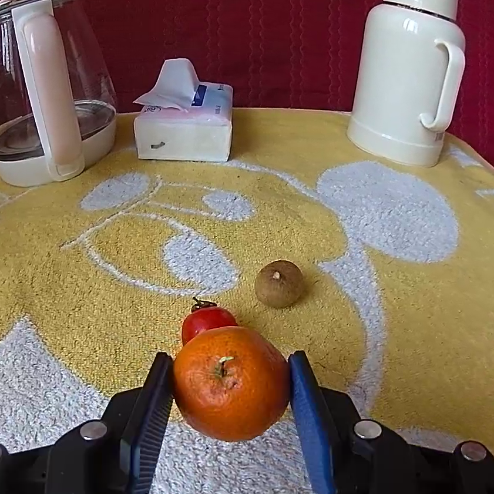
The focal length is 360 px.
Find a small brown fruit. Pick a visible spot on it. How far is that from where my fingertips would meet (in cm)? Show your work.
Where the fingertips would meet: at (229, 362), depth ≈ 13.1 cm
Small brown fruit: at (281, 282), depth ≈ 19.1 cm
Forward = object depth - fingertip depth = 19.1 - 13.1 = 6.0 cm
Right of the fingertips ≈ 2.7 cm
Down from the fingertips ≈ -2.7 cm
Distance = √(forward² + right² + down²) = √(6.0² + 2.7² + (-2.7)²) = 7.1 cm
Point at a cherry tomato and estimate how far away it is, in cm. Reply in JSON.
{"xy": [205, 315], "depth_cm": 16.7}
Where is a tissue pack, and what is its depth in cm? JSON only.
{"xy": [182, 121], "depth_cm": 31.4}
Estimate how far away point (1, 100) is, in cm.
26.2
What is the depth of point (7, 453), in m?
0.065
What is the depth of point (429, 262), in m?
0.237
